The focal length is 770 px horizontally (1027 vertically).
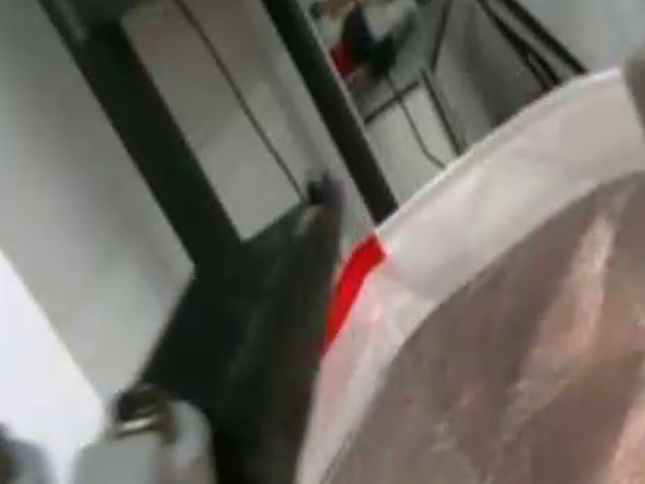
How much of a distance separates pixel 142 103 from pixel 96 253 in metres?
0.13

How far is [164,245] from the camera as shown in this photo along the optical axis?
943mm

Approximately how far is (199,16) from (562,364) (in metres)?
1.03

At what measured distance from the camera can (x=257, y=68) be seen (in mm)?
1304

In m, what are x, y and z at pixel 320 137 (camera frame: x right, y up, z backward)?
(0.003, 0.140, -1.414)

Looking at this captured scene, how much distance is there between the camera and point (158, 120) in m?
0.84

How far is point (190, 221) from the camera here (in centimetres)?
86.1

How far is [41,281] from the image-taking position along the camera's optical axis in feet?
2.59

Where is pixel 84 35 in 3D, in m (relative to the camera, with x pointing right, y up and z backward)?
(-0.218, 0.146, -0.785)

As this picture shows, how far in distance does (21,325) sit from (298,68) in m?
0.68

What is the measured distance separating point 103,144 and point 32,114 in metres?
0.09

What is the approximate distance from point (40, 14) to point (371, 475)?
755 millimetres

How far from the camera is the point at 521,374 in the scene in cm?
25.5

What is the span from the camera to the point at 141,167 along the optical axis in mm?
848

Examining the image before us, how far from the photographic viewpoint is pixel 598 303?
0.823 ft

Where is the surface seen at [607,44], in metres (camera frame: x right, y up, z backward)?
(1.044, 0.546, -2.689)

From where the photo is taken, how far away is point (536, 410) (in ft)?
0.85
